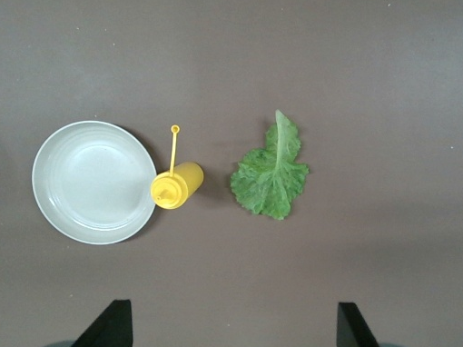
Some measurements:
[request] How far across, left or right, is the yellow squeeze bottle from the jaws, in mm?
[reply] Roughly 93 mm left for the yellow squeeze bottle.
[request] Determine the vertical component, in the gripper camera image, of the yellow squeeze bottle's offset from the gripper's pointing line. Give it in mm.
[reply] Roughly 25 mm up.
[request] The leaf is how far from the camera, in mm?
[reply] Roughly 557 mm.
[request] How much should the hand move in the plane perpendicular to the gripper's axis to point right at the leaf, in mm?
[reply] Slide 26 mm right and 16 mm up.
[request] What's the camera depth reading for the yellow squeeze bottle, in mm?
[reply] 424 mm.
